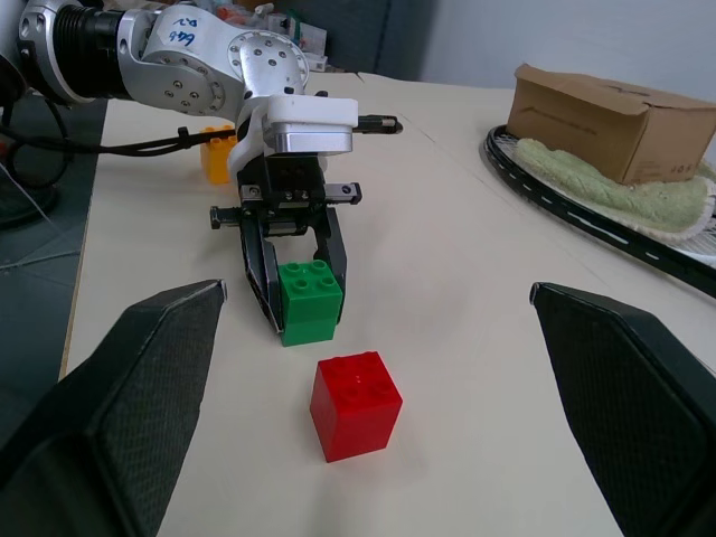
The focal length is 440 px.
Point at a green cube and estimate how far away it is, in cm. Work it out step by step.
Position in the image: (311, 295)
Opposite edges: (310, 263), (313, 342)
Size in the image = √((313 - 310)² + (342 - 263)²) = 79 px
Physical size ≈ 4.4 cm
Depth = focal length × physical size / size in the image = 440 × 4.4 / 79 = 24.5 cm
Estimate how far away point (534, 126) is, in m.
0.574
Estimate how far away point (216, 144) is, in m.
0.365
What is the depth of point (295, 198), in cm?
26.3
